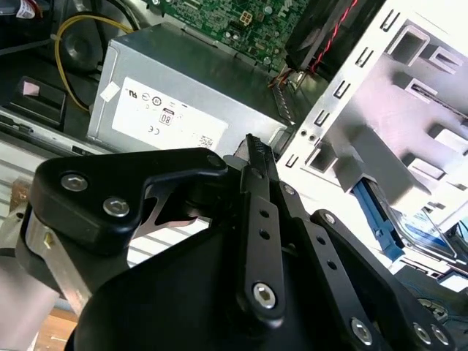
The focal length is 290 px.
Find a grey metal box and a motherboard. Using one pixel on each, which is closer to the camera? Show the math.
Grey metal box: pixel (172, 93), depth: about 20.3 cm
Motherboard: pixel (256, 27), depth: about 30.5 cm
Compare the depths: 20.3 < 30.5
Closer to the camera: grey metal box
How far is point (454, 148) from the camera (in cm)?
36.7
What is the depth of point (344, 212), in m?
0.45
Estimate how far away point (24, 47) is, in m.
0.29
